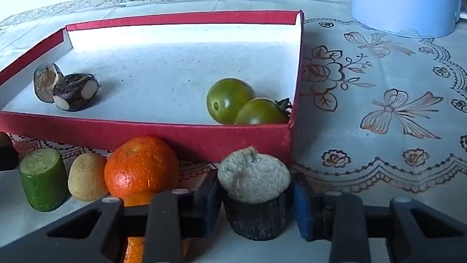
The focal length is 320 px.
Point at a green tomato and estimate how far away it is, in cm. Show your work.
Location: (228, 94)
Endpoints: (212, 117), (241, 81)
Span in pixels = sqrt((241 - 212)^2 + (117 - 81)^2) = 46 px
Physical span: about 3.1 cm
Distance from the camera = focal length * physical span / span in pixels = 320 * 3.1 / 46 = 21.6 cm
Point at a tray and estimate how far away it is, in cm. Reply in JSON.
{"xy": [157, 65], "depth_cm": 31.4}
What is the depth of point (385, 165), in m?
0.182
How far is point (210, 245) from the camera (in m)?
0.145
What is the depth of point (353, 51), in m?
0.313
